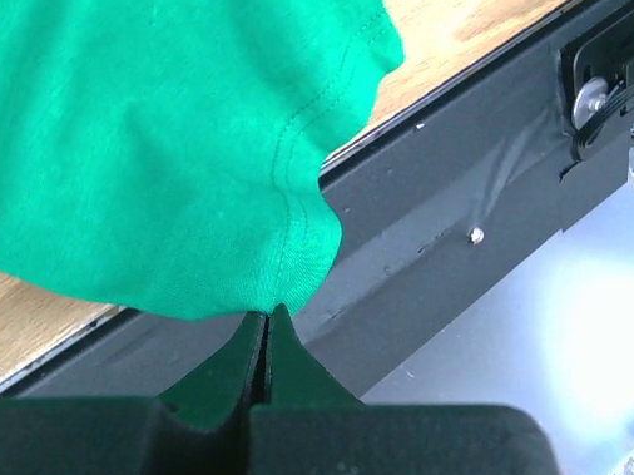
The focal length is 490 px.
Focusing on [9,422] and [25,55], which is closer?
[9,422]

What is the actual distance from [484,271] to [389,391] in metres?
0.090

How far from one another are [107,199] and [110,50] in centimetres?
4.7

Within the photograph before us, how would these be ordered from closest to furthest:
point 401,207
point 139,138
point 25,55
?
1. point 25,55
2. point 139,138
3. point 401,207

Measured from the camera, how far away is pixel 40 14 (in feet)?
0.446

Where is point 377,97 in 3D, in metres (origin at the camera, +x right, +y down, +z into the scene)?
(0.026, -0.060, 0.214)

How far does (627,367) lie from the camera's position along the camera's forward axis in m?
0.458

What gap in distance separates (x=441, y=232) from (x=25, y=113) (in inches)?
7.78

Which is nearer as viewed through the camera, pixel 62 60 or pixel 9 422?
pixel 9 422

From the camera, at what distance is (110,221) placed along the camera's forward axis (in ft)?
0.529

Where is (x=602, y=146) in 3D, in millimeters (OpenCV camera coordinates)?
(172, -55, 306)

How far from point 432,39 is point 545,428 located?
342 millimetres

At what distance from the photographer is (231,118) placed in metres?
0.178

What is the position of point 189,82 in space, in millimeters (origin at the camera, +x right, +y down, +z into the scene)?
(-44, -53, 167)

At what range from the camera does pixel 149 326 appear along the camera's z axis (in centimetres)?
19.1

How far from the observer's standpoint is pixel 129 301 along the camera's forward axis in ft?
0.550

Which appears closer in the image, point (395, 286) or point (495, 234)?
point (395, 286)

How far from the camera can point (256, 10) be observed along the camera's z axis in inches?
6.56

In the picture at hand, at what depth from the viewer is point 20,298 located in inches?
6.36

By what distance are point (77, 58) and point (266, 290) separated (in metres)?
0.090

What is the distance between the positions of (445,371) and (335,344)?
96mm

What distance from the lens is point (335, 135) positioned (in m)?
0.193

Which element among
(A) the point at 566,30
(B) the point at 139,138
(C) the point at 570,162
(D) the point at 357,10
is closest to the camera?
(B) the point at 139,138
